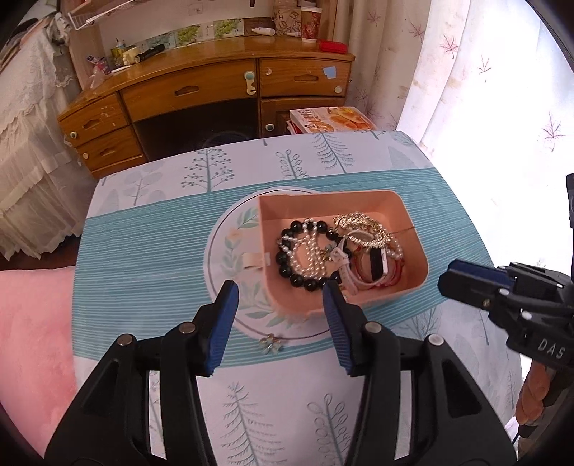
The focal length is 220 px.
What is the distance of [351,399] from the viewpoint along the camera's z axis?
167mm

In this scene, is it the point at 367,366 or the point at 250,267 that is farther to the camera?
the point at 250,267

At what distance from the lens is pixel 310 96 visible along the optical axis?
0.726 metres

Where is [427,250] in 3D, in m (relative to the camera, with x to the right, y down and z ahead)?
(0.206, 0.036, 0.262)

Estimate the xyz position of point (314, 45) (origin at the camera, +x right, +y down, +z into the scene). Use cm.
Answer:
(13.0, -70.5, 64.7)

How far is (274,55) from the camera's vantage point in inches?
22.21

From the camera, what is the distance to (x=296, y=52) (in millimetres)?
568

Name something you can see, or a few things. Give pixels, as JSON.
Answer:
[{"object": "pink tray", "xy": [358, 305]}]

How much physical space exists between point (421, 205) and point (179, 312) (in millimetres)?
377

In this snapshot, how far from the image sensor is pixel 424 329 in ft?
0.672

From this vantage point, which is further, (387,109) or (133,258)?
(387,109)

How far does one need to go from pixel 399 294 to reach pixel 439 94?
0.500 m

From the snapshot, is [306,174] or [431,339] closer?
[431,339]

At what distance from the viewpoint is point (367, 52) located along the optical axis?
0.584 meters

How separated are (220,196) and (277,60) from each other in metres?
0.581

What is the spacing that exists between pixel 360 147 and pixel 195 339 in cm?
39.9

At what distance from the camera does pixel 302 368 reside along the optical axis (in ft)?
0.621

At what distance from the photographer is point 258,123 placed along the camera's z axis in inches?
31.45
